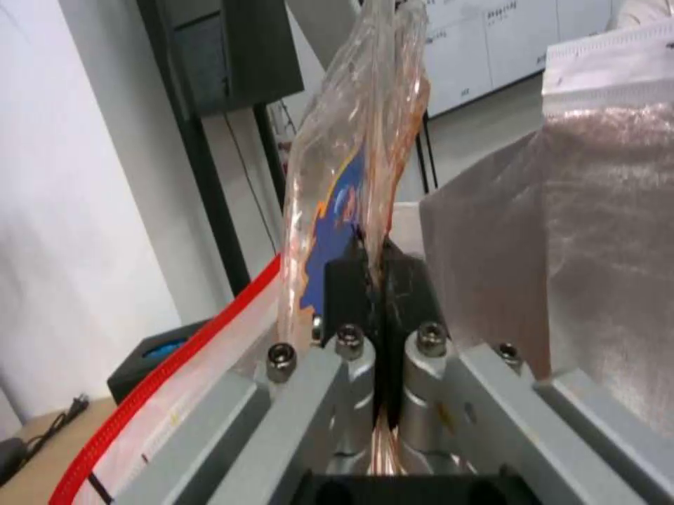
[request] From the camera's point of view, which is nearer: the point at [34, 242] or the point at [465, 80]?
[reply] The point at [34, 242]
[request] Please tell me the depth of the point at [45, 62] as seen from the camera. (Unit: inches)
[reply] 25.9 inches
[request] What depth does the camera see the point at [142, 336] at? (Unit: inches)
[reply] 31.9 inches
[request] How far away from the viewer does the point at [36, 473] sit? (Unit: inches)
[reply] 27.7 inches
